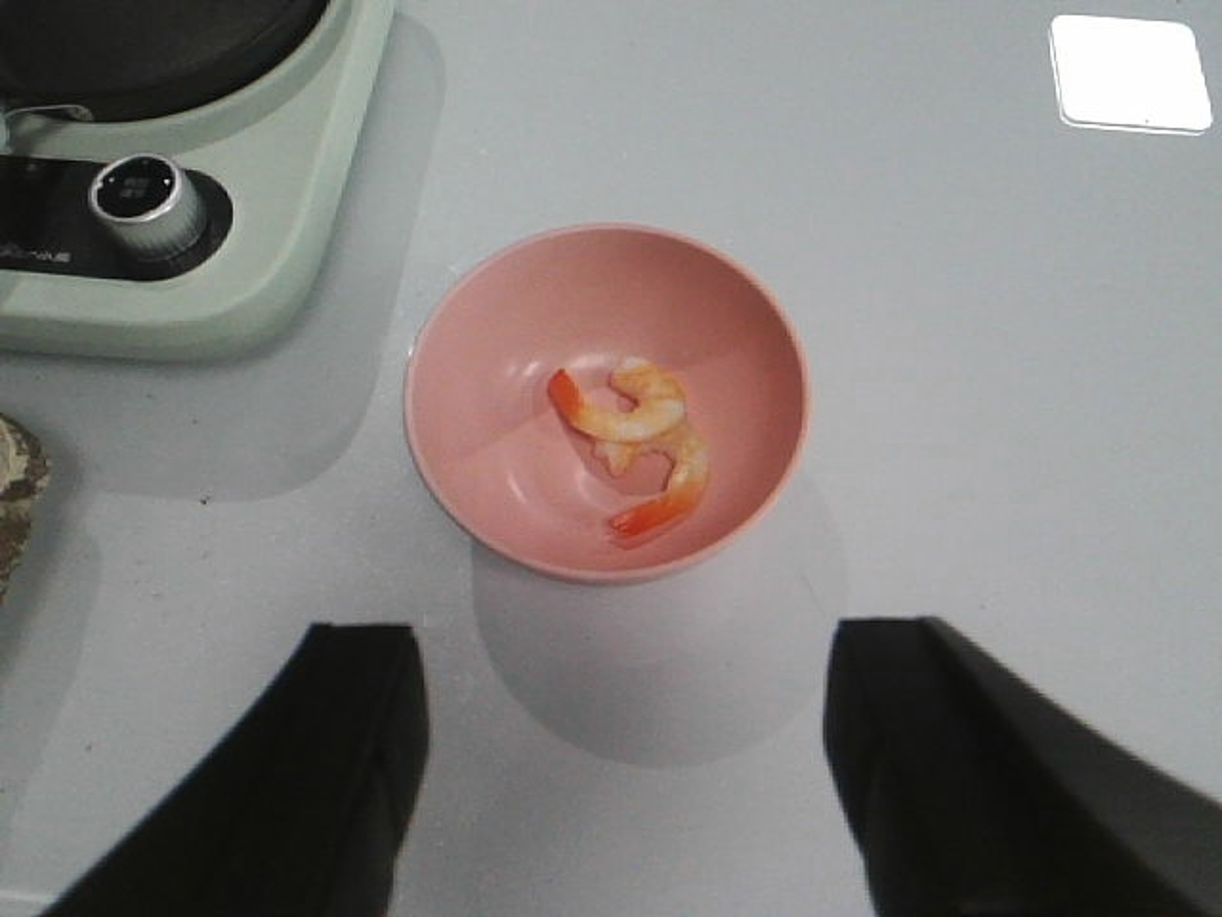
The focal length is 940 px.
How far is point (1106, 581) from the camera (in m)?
0.339
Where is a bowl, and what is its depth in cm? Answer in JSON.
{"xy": [579, 297], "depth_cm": 35.4}
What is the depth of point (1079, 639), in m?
0.330
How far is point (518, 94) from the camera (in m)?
0.450
